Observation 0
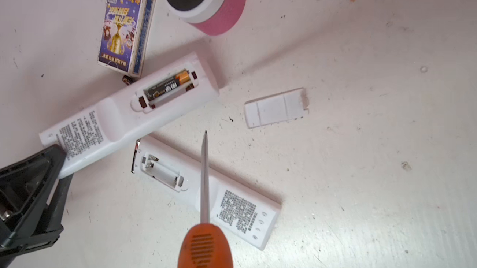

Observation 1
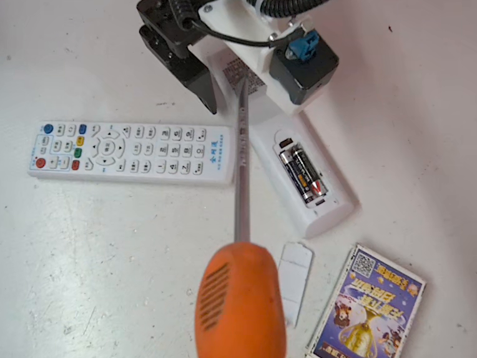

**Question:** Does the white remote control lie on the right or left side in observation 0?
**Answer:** left

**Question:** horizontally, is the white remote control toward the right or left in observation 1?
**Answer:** left

